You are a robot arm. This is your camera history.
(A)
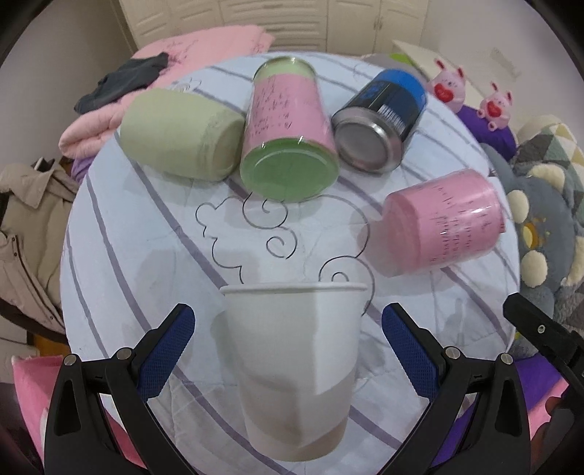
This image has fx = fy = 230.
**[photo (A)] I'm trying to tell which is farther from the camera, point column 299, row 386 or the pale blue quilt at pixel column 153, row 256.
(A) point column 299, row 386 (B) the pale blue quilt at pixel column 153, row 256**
(B)

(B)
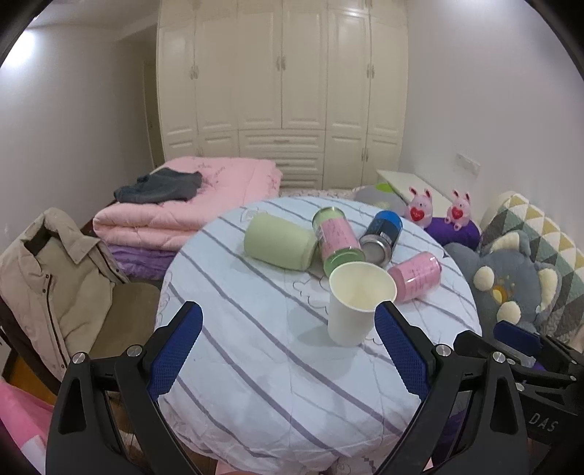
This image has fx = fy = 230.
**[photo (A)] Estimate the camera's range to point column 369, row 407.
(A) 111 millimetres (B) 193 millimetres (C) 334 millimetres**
(A)

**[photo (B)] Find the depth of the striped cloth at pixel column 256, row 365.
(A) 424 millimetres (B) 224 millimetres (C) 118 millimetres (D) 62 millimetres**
(B)

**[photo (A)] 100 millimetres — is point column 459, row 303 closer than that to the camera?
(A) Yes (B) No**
(B)

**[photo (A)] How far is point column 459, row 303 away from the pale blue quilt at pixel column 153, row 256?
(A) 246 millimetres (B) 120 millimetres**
(A)

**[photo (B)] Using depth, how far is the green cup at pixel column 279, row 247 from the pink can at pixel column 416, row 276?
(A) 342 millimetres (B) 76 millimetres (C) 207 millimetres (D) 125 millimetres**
(C)

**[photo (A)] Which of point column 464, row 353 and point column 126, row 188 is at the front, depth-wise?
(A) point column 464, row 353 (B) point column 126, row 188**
(A)

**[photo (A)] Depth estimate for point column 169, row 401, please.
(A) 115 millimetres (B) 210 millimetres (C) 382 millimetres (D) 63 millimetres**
(A)

